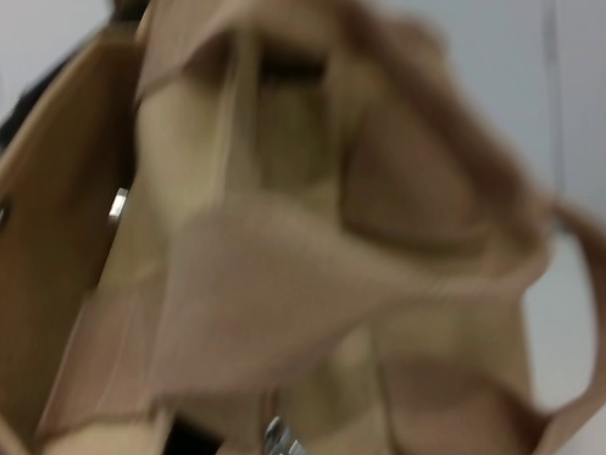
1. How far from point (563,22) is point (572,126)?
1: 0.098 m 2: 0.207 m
1
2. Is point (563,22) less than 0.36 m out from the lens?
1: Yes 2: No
2
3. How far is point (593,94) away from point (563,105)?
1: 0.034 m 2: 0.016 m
1
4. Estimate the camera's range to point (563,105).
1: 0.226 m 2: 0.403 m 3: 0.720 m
3
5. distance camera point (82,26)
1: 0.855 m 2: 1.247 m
1
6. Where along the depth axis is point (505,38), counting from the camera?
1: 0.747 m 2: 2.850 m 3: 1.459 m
1
